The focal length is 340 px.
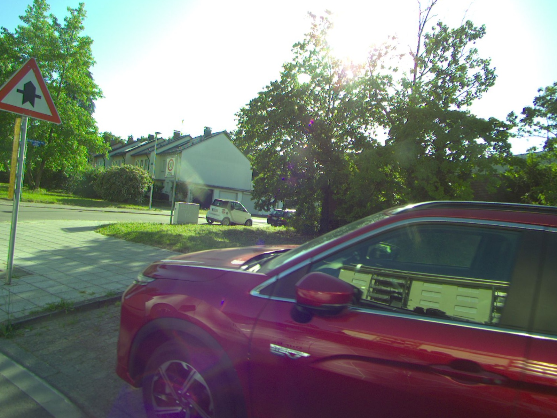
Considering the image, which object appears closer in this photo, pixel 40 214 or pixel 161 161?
pixel 40 214

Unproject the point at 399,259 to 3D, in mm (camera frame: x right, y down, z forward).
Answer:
(557, 222, 1598)

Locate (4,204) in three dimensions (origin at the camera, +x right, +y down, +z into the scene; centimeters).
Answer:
(-1407, -22, 1706)

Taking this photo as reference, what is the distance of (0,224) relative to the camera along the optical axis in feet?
32.4

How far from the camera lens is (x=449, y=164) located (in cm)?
993

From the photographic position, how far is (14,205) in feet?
56.9

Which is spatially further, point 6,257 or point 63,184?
point 63,184

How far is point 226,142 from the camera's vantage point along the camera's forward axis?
43424 millimetres

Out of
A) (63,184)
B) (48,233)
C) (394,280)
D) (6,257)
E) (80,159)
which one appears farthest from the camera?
(63,184)

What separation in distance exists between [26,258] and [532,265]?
23.3ft

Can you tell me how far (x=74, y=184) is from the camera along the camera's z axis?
1134 inches

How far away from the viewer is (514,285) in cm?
148

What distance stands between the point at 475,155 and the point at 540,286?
31.1ft

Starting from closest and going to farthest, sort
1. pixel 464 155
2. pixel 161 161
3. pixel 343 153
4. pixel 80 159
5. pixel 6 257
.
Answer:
pixel 6 257, pixel 464 155, pixel 343 153, pixel 80 159, pixel 161 161

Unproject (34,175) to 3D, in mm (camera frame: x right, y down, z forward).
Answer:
(-24526, -3252, 33609)

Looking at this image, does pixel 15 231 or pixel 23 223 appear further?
pixel 23 223

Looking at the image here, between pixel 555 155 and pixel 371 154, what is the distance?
4134 mm

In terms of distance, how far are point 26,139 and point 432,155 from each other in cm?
2829

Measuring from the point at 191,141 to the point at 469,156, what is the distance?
4078 cm

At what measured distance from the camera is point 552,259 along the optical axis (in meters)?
1.43

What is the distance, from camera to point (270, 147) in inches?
691

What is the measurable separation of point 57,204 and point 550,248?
77.1 ft

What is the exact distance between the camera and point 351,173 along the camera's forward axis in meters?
13.7
